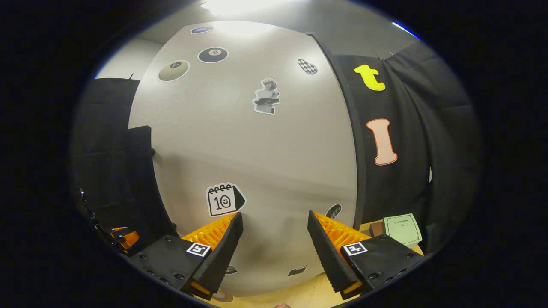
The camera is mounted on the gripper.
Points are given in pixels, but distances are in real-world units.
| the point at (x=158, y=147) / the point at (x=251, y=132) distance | 110 millimeters |
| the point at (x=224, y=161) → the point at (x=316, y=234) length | 128 millimeters |
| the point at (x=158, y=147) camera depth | 102 millimeters |
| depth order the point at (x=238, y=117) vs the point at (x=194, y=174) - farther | the point at (x=238, y=117) |
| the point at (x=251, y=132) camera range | 160 millimeters |
